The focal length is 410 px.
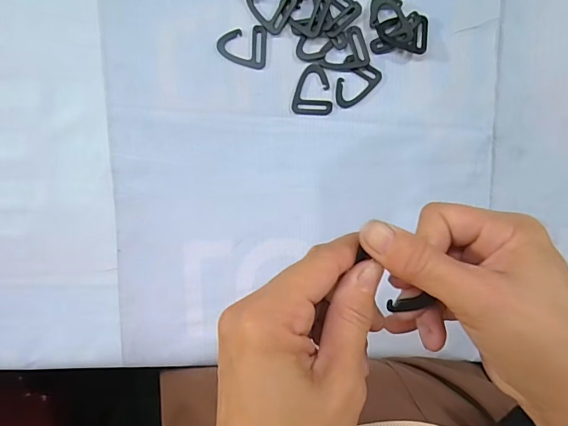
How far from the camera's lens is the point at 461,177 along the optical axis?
1.246ft

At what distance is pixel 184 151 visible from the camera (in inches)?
15.23

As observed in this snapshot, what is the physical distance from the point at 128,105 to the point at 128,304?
19.1cm

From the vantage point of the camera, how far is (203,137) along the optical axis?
15.13 inches

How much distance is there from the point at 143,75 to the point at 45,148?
0.382 feet

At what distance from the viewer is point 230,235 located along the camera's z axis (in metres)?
0.39

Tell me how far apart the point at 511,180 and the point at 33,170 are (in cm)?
44.7

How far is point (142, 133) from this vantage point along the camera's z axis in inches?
15.17

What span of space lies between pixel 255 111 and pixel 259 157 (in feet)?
0.14

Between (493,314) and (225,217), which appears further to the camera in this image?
(225,217)

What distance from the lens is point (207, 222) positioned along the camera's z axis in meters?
0.39

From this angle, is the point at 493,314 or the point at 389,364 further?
the point at 389,364

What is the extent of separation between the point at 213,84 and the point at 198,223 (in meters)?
0.13

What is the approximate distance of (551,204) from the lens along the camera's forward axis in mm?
384

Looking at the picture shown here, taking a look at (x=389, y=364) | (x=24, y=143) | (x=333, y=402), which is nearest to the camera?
(x=333, y=402)

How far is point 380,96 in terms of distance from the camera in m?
0.38

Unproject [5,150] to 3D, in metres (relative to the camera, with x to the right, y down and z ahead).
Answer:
(-0.262, -0.059, 0.387)

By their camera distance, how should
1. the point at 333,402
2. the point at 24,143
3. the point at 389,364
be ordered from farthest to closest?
the point at 24,143, the point at 389,364, the point at 333,402

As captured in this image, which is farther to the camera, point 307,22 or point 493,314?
point 307,22

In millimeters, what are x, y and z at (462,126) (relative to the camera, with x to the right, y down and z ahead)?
(163, -79, 376)

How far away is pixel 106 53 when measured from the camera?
378mm

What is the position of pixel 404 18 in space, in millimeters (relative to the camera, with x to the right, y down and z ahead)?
(105, -169, 358)

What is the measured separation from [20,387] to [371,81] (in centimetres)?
88.6
